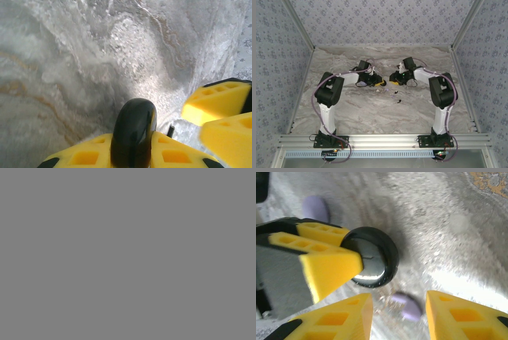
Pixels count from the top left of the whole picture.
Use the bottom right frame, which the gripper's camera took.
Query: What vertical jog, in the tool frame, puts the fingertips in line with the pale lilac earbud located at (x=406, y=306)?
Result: Down 4.1cm.
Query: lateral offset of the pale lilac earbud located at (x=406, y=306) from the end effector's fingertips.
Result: Right 0.7cm.
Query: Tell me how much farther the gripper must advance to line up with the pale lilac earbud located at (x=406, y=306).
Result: 3.3cm.
